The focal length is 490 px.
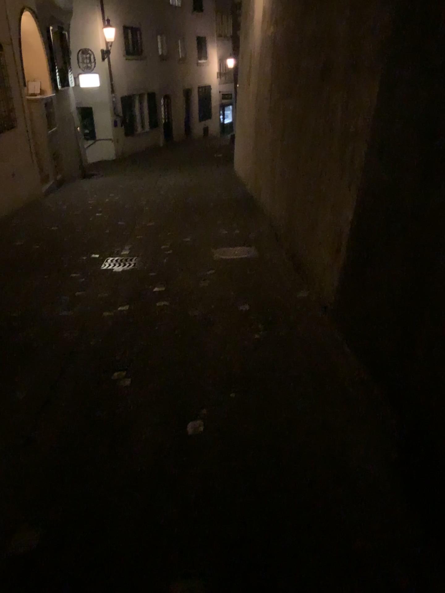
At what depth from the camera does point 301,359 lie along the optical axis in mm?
2920

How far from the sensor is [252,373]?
2799mm

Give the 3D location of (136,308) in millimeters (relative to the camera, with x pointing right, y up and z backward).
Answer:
(-680, -145, -3934)

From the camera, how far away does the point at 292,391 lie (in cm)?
258

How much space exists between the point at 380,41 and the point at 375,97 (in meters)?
0.25

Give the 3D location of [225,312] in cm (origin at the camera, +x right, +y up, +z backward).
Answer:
(2, -17, -372)

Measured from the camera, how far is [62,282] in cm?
460

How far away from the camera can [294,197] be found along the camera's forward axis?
4.68m

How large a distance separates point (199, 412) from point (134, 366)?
696 millimetres

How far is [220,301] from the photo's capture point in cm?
398

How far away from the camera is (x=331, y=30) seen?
3.28 meters

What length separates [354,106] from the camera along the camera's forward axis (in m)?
2.79

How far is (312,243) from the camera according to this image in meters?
3.94

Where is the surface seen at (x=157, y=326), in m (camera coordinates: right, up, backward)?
(-0.46, -0.26, -3.55)
